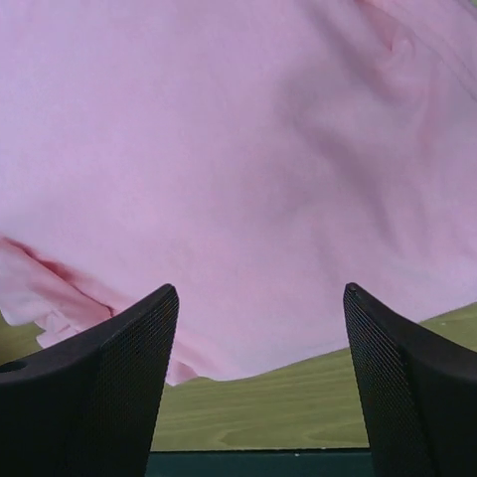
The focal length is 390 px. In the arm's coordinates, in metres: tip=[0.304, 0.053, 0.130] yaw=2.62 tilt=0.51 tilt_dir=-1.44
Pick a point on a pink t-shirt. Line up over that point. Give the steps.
Pink t-shirt: at (254, 154)
Where the gripper would land: (323, 191)
Gap right in the image: about -0.045 m
Gap up in the image: about 0.022 m
Image right, in the arm's axes = (cos(yaw), sin(yaw)) = (cos(2.62), sin(2.62)) = (-0.867, 0.498)
Image up, in the arm's axes = (-sin(yaw), cos(yaw)) = (-0.498, -0.867)
Move = gap right * image right + gap up * image up = -0.045 * (-0.867, 0.498) + 0.022 * (-0.498, -0.867) = (0.028, -0.041) m
New position = tip + move = (0.304, 0.053) + (0.028, -0.041) = (0.332, 0.012) m
Distance to move = sqrt(0.028^2 + (-0.041)^2) = 0.050 m
Lined up before the move (within 0.02 m)? 0.050 >= 0.02, so no
